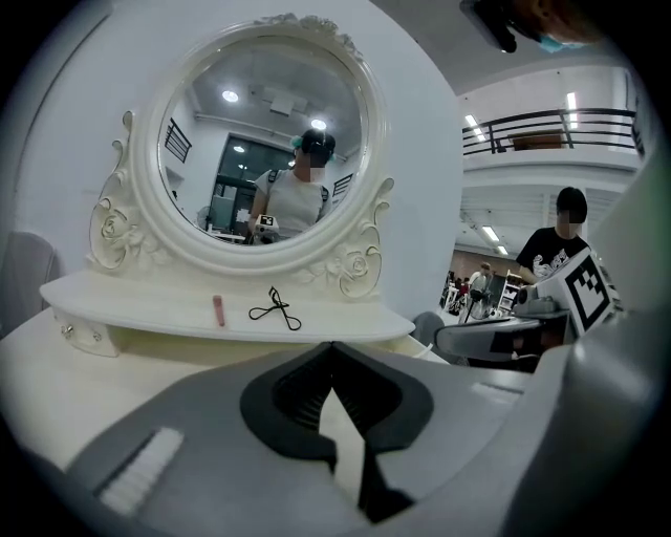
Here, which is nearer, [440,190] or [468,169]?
[440,190]

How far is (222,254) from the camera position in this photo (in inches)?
9.34

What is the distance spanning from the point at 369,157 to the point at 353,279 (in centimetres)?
28.6

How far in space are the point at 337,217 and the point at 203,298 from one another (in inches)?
11.43

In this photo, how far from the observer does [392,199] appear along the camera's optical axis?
42.0 centimetres

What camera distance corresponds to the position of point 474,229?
10.283 ft

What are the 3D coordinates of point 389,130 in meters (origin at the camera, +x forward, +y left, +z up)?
(0.335, -0.149, 0.362)

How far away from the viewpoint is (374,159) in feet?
1.04

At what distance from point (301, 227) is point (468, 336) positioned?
12.30 inches

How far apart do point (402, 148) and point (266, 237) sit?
0.47 metres

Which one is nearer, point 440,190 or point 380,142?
point 380,142

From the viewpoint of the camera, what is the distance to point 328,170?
33.5 cm

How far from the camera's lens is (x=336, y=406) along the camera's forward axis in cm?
19.0

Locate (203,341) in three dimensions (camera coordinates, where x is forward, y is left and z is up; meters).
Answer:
(0.233, 0.246, -0.144)

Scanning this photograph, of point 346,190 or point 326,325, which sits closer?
point 326,325

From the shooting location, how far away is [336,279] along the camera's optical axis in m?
0.35

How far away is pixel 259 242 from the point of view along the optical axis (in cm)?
27.9
